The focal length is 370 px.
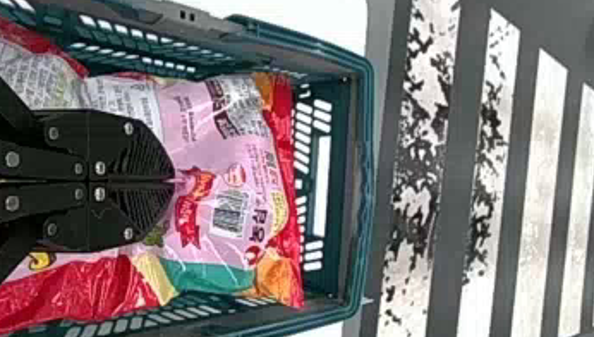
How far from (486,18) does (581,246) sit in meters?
2.49

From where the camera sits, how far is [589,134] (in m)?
3.42

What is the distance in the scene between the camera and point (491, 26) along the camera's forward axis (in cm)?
225.6

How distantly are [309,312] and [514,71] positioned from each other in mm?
2693

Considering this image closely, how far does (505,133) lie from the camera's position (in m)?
2.41

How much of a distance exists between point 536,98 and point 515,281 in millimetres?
1298

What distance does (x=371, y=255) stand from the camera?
1.66 metres

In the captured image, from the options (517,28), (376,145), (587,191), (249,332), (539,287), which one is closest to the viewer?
(249,332)

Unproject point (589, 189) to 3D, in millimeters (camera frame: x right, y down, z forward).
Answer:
(2732, 203, 3491)

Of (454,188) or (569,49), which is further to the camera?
(569,49)

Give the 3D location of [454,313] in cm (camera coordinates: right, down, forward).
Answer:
(89.7, 83.2, 210.9)

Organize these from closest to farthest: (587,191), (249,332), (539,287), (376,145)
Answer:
(249,332) < (376,145) < (539,287) < (587,191)

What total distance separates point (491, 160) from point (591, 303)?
2592mm

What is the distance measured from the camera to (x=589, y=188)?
349.0 cm

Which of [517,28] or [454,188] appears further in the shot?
[517,28]

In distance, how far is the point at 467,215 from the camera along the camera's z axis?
85.24 inches

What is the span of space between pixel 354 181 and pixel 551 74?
3234mm

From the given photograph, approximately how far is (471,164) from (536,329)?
5.546 ft

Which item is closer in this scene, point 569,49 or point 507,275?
point 507,275

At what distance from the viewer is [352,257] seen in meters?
0.29

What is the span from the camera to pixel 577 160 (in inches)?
127.83

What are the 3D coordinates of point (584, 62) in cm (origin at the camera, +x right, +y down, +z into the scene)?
(247.8, -91.1, 325.9)

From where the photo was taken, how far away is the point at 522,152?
2.58 m
